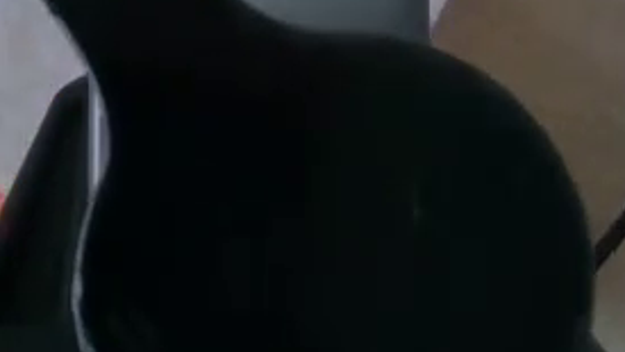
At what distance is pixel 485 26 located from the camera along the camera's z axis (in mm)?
237

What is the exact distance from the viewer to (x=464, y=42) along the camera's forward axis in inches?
9.30

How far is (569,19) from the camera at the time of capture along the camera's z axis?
0.238m

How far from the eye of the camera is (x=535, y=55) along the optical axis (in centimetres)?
23.5

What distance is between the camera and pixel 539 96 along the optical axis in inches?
9.16

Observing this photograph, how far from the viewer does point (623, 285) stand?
222 millimetres
